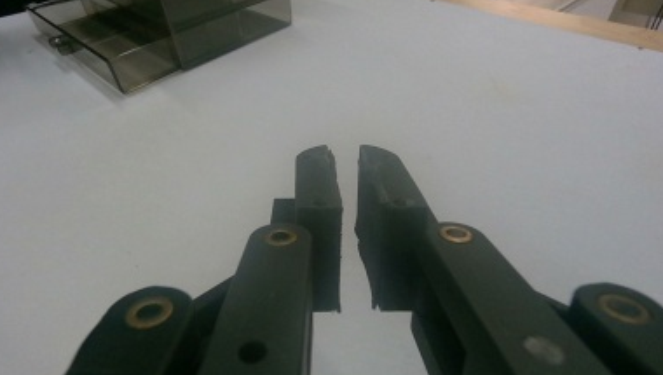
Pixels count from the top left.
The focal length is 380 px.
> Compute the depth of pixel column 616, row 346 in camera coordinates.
53 mm
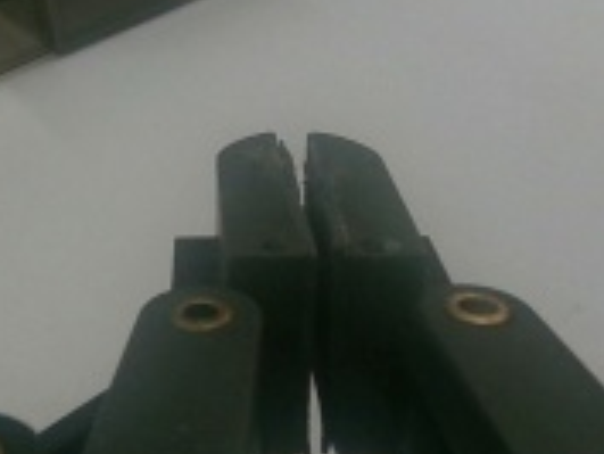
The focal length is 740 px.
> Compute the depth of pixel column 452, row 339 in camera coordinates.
71 mm
